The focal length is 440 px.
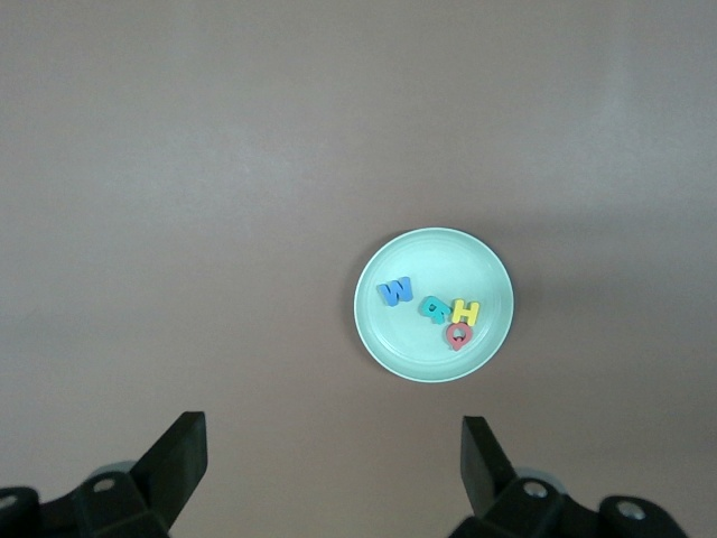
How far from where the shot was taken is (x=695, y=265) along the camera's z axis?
1.837ft

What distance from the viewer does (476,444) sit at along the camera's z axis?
0.422ft

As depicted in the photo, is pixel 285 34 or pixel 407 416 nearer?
pixel 285 34

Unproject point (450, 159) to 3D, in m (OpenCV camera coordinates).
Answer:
(0.111, -0.142, 0.541)

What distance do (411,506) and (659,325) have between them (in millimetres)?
422

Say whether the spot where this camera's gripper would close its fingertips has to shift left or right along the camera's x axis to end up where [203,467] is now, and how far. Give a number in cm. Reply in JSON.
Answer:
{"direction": "left", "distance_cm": 4.4}

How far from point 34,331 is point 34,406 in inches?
4.31

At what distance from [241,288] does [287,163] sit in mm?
173

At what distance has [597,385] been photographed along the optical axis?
58.8cm

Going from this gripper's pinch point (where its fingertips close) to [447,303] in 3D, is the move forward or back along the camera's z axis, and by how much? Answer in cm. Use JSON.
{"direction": "forward", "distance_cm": 40.2}

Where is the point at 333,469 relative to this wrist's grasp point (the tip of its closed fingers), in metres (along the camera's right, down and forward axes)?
(-0.030, 0.215, 0.449)

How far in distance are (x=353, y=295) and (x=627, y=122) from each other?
0.403m

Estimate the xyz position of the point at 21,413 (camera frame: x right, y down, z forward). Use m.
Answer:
(-0.476, 0.195, 0.602)

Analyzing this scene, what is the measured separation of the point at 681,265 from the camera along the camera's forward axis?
56.0 centimetres

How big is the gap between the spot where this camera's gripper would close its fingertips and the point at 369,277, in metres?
0.393

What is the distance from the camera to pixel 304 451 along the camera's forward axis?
1.999 feet

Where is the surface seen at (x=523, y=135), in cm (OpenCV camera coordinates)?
(20.0, -17.1, 53.5)

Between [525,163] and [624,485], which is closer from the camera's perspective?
[525,163]

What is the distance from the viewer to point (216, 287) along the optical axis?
1.873ft

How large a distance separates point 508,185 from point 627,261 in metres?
0.188

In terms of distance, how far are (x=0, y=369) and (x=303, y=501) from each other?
0.457m

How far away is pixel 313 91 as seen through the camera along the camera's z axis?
528 mm

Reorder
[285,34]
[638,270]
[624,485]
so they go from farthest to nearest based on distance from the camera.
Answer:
[624,485] > [638,270] > [285,34]

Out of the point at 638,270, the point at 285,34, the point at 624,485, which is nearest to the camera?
the point at 285,34

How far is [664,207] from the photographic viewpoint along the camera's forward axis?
21.56 inches

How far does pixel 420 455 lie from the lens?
608mm

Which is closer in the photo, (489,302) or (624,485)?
(489,302)
